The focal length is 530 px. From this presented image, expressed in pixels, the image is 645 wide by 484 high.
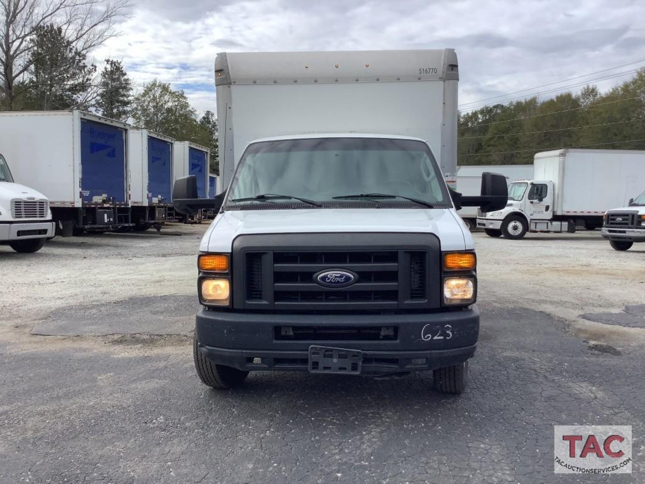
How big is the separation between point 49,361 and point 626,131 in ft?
189

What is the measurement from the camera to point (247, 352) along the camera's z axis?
3480mm

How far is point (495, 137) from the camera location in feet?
234

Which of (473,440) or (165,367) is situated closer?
(473,440)

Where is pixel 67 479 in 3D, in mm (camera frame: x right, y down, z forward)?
(-1416, 1318, 2945)

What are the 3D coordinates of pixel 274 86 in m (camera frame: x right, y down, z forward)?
(-0.57, -1.86, 6.35)

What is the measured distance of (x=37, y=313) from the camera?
23.0 feet

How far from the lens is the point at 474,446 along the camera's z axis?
3.32 m

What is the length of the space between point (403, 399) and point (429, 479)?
3.74 feet

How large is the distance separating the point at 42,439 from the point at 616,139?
58.8m

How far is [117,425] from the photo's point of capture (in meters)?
3.64

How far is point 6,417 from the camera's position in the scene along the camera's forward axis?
12.3 ft

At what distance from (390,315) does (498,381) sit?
5.21 ft

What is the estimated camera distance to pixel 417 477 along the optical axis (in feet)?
9.72

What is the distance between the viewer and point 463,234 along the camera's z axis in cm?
361

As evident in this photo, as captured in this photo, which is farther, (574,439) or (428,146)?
(428,146)

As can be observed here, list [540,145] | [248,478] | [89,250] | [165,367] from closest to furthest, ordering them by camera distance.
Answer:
[248,478] → [165,367] → [89,250] → [540,145]

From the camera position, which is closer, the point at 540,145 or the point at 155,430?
the point at 155,430

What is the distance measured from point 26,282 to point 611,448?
9249 millimetres

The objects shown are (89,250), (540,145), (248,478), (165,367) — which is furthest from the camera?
(540,145)

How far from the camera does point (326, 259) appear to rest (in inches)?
138

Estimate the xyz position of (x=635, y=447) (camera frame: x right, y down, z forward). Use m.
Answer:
(1.94, 1.28, 3.30)

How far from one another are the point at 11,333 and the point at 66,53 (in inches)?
1167
